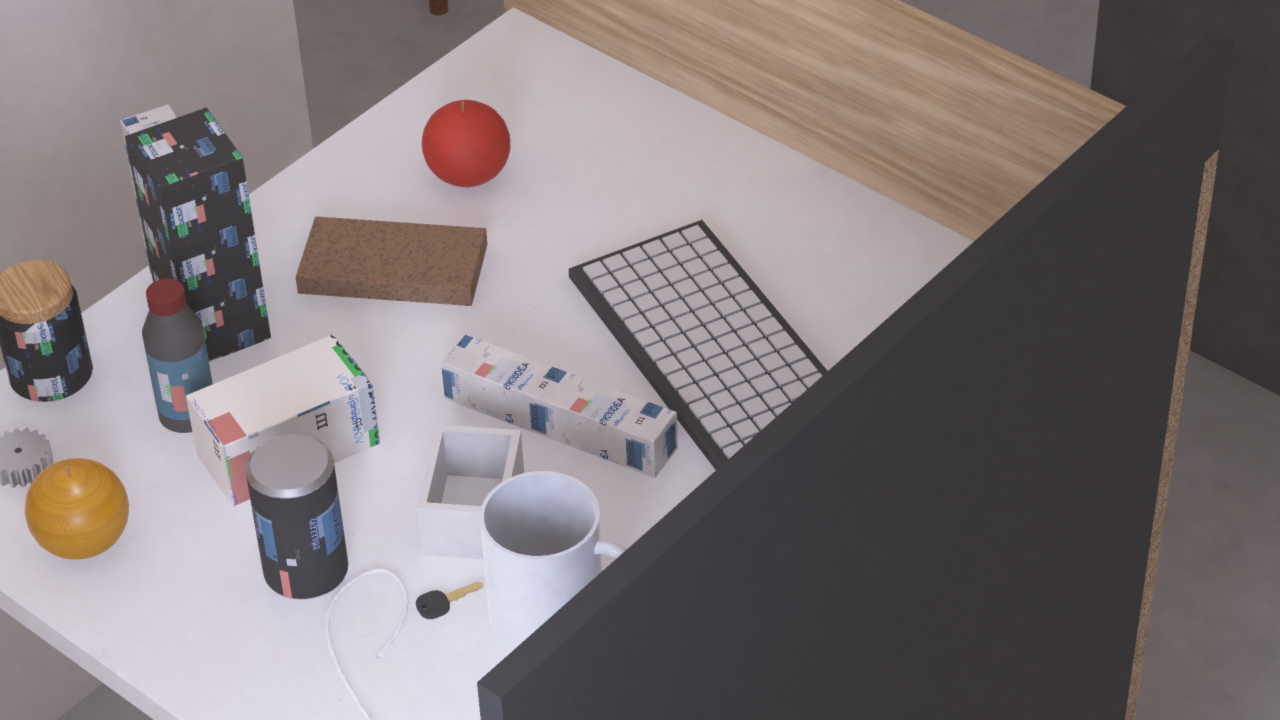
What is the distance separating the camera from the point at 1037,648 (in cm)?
245.3

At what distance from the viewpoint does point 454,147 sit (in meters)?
2.51

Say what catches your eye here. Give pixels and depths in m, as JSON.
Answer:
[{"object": "bottle", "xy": [174, 353], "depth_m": 2.287}, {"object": "jar", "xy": [42, 332], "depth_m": 2.318}]

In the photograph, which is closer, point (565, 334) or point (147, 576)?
point (147, 576)

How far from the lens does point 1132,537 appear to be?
2.52m

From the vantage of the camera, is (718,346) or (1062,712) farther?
(1062,712)

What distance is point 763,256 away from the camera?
8.153 ft

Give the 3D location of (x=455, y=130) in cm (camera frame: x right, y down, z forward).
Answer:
(-16.1, -20.0, 251.2)

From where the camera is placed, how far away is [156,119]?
7.779ft

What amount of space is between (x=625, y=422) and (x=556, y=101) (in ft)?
1.53

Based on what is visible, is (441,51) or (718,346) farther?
(441,51)

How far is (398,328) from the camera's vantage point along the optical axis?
243.2cm

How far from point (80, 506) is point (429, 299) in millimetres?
386

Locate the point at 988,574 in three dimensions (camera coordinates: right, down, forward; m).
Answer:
(0.276, 0.170, 2.287)

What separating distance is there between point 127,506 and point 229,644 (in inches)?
5.65

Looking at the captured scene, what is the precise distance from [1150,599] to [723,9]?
2.175 feet

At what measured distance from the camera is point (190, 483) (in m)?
2.31

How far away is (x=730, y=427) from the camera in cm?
231.7
